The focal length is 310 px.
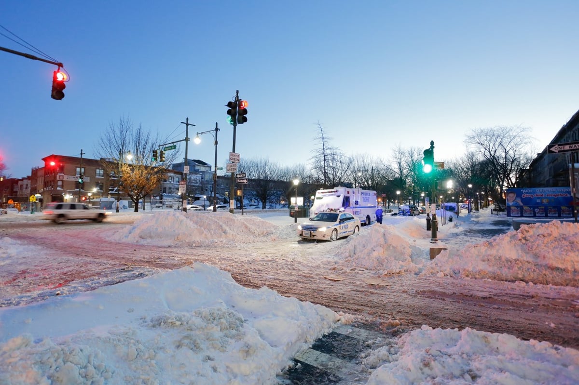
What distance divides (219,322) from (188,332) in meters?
0.44

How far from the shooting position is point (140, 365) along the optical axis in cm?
297

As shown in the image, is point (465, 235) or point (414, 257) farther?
point (465, 235)

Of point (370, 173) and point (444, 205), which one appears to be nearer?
point (444, 205)

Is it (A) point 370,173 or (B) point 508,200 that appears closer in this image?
(B) point 508,200

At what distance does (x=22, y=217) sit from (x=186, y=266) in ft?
108

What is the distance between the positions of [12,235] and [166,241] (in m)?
8.89

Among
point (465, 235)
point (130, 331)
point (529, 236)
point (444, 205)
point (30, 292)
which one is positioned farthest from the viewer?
point (444, 205)

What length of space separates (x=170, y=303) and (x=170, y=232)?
11.2 metres

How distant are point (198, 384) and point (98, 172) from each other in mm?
74890

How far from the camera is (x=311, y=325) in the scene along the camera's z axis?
4488mm

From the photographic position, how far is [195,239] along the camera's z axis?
48.6ft

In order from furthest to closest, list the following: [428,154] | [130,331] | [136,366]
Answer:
[428,154], [130,331], [136,366]

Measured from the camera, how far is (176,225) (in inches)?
619

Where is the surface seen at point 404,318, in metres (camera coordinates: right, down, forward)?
(1.93, 2.12, 5.16)

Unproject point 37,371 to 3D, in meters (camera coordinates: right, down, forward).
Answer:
(-2.05, 1.46, 2.50)

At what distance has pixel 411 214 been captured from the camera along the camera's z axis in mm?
43000

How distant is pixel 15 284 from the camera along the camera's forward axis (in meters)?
7.02

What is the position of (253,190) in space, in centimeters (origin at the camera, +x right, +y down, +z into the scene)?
(-777, -41, 6550)

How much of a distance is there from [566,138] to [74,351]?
208 feet

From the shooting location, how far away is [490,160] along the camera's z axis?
44.9 meters

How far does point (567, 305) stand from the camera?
565cm

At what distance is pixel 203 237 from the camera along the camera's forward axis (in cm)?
1509
